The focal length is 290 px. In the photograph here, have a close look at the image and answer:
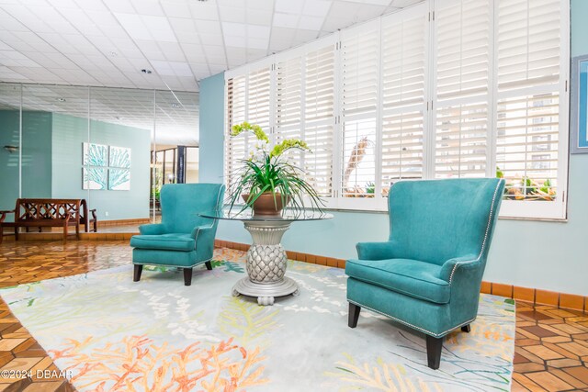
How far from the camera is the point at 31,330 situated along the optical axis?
5.78 ft

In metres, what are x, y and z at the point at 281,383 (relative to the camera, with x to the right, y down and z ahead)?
(-0.06, 0.84, 1.29)

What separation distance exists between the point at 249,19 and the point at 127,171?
5.56 m

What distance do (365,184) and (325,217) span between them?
43.0 inches

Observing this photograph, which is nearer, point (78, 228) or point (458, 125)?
point (458, 125)

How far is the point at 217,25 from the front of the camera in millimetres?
3404

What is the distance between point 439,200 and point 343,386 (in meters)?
1.30

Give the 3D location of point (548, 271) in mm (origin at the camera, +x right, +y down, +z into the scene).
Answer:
(2041, 603, 2312)

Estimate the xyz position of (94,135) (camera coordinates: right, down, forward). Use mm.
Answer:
(-4672, -1418, 6754)

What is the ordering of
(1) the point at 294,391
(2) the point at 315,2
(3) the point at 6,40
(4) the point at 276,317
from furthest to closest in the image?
(3) the point at 6,40 > (2) the point at 315,2 > (4) the point at 276,317 > (1) the point at 294,391

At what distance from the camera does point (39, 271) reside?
313 centimetres

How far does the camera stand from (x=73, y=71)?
479 cm

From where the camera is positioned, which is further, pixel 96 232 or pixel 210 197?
pixel 96 232

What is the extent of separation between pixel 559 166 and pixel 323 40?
2755 mm

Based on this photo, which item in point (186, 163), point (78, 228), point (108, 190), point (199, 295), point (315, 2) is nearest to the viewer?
point (199, 295)

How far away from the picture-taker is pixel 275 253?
233cm

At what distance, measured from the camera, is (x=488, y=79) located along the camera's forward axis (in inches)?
99.5

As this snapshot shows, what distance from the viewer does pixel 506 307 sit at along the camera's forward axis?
225cm

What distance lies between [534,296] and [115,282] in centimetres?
368

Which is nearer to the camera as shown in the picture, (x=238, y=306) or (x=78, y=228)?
(x=238, y=306)

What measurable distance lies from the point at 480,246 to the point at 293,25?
10.1 ft

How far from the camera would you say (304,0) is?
295 centimetres

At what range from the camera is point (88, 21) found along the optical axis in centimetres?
333
